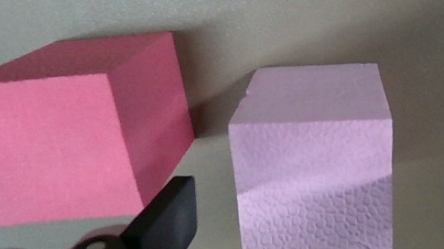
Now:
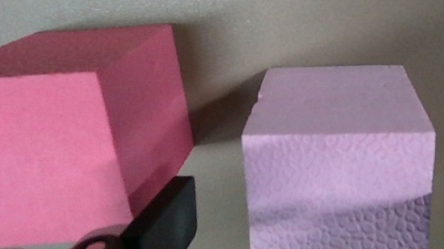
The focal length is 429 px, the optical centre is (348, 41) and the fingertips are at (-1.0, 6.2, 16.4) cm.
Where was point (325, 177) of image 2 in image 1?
[300, 159]
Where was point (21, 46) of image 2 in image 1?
[43, 53]
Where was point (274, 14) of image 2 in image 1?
[261, 21]
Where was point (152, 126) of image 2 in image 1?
[156, 119]
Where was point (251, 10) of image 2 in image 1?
[241, 17]
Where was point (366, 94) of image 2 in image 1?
[339, 88]
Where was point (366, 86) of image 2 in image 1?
[340, 82]
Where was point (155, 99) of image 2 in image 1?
[159, 97]
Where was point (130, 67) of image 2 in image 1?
[136, 69]
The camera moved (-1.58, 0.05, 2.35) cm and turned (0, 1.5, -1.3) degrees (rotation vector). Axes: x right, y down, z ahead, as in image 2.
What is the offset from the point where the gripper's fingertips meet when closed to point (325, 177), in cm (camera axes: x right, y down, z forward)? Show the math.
Match in image 1: (300, 159)
Lens distortion: small
With the camera's turn undone = (300, 159) rotated by (0, -1.5, 1.3) degrees = (286, 158)
Shift in x = 286 − 325 = -39 px
Pixels from centre = 286 − 348 = -62 px
Depth = (focal length × move right − pixels from centre × move ahead) ÷ shift = (429 × (-1.58) − (-62) × 2.35) ÷ (-39) = (-677.82 − (-145.7)) ÷ (-39) = -532.12 ÷ (-39) = 13.6 cm
Right of the camera = (x − centre x) × depth ÷ focal length = (325 − 348) × 13.6 ÷ 429 = -0.7 cm
Down from the camera = (y − centre y) × depth ÷ focal length = (177 − 41) × 13.6 ÷ 429 = 4.3 cm
Offset = (right, down, depth) − fingertips = (-0.7, 4.3, 13.6) − (-1.0, 6.2, 16.4) = (0.3, -1.9, -2.8) cm
Between the fingers? no
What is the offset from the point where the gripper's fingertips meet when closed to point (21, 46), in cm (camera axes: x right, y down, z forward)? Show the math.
Match in image 1: (43, 53)
Lens distortion: small
With the camera's turn undone = (43, 53) rotated by (0, -1.5, 1.3) degrees = (26, 46)
Shift in x = 26 − 21 = 5 px, too small to triangulate
Estimated depth ≈ 16.0 cm
Right of the camera ≈ -12.4 cm
Down from the camera ≈ 0.2 cm
Offset = (right, down, depth) − fingertips = (-12.4, 0.2, 16.0) − (-1.0, 6.2, 16.4) = (-11.4, -6.0, -0.4) cm
Between the fingers? no
